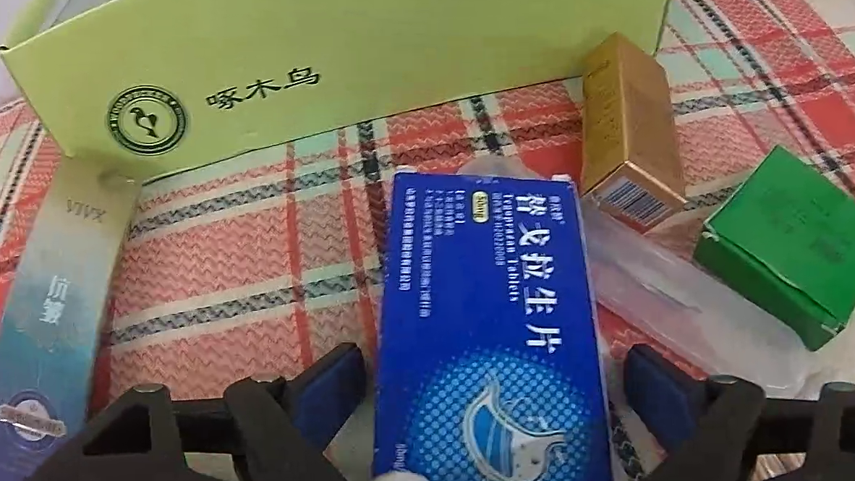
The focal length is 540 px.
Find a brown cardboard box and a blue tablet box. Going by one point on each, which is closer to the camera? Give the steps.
Brown cardboard box: pixel (631, 171), depth ≈ 17.2 cm
Blue tablet box: pixel (490, 390), depth ≈ 11.7 cm
Depths: 11.7 < 17.2
Closer: blue tablet box
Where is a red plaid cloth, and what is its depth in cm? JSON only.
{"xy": [253, 259], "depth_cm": 18.3}
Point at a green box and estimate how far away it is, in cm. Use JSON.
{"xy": [791, 243], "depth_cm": 16.9}
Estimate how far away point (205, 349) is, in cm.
16.1
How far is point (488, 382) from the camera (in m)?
0.117
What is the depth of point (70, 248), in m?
0.152
